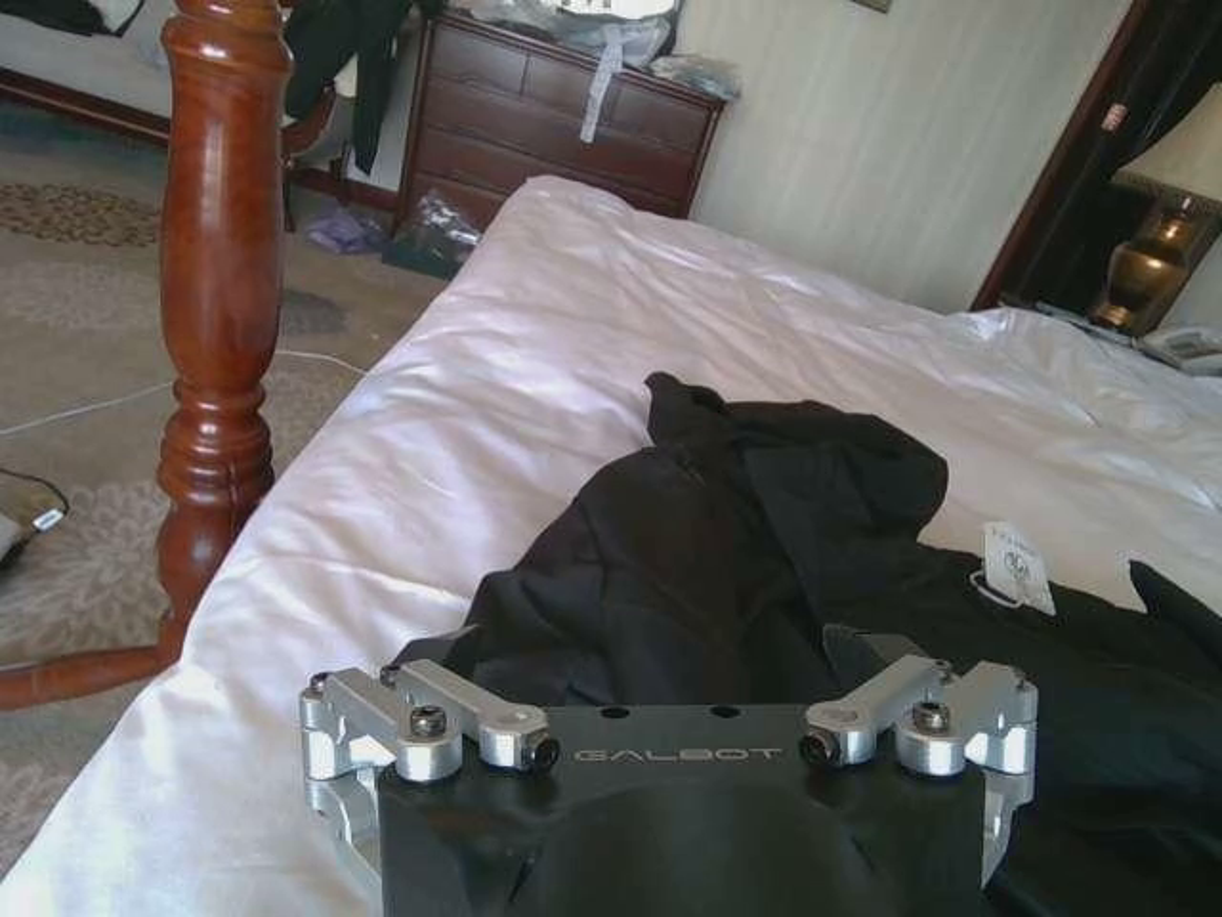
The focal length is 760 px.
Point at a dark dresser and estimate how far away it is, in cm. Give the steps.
Position in the image: (499, 106)
Endpoints: (412, 118), (702, 163)
Size in pixels = sqrt((702 - 412)^2 + (163 - 118)^2) = 293 px
True size: about 113.8 cm
Distance = focal length * true size / size in pixels = 760 * 113.8 / 293 = 295.2 cm
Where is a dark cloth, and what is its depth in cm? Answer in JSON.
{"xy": [825, 505], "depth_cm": 51.8}
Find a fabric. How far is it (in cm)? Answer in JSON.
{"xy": [464, 444], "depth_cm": 54.6}
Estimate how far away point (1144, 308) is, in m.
2.38
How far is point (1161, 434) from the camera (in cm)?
116.2
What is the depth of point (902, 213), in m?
3.52
